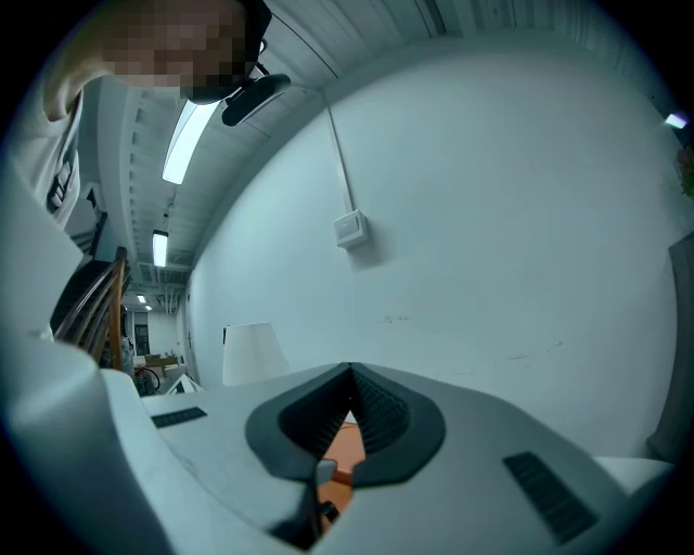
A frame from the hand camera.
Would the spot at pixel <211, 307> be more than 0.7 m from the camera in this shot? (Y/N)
Y
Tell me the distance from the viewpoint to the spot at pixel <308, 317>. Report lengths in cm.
54.2 cm
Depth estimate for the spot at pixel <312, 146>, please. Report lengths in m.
0.641 m
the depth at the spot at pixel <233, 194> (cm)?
120.8 cm
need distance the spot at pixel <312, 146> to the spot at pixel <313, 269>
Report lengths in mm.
607 mm
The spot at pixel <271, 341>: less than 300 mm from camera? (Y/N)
N
